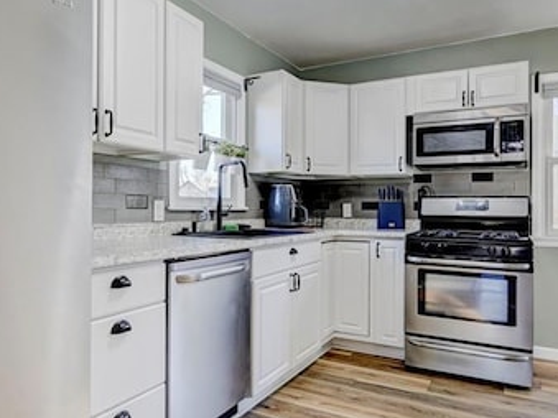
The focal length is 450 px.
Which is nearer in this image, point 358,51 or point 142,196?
point 142,196

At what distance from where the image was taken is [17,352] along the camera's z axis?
99cm

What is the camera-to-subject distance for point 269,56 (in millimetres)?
3884

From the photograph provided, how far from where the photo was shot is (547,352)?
3.28 metres

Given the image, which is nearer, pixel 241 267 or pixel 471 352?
pixel 241 267

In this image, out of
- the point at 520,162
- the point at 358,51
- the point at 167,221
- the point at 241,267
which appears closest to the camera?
the point at 241,267

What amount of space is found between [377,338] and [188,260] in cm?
196

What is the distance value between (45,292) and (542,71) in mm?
3619

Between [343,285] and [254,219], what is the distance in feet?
2.88

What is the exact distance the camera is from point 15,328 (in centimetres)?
98

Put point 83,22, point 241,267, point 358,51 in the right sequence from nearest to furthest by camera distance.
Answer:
point 83,22, point 241,267, point 358,51

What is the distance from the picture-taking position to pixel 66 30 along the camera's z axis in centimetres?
115

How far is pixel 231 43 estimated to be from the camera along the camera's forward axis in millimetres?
3396

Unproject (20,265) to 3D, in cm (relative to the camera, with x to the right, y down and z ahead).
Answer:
(-58, 13, 100)

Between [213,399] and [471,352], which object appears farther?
[471,352]

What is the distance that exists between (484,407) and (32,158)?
2.57 meters

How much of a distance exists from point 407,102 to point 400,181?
0.66 meters

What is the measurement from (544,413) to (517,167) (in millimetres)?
1792

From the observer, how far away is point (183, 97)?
7.68ft

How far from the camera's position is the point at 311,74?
170 inches

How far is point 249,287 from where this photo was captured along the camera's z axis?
2281 millimetres

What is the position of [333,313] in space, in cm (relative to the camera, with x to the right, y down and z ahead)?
(42, 82, 344)

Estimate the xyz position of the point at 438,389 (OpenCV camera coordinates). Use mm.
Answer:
(1001, 1136, 2740)
